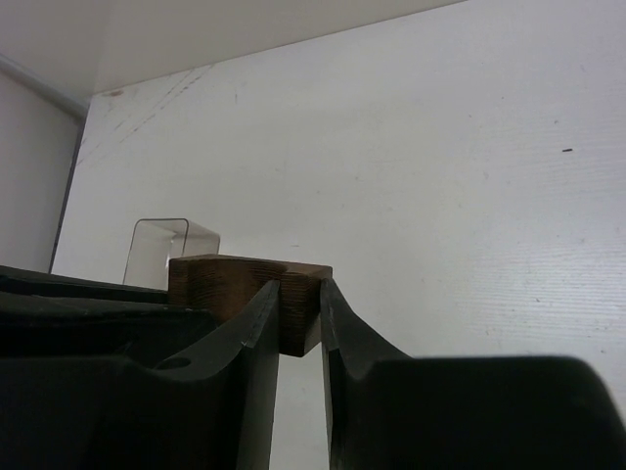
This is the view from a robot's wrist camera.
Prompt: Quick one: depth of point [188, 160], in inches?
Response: 20 inches

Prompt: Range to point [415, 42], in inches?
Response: 17 inches

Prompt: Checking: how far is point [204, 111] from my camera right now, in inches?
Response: 21 inches

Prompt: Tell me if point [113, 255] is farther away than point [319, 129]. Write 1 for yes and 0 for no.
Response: 1

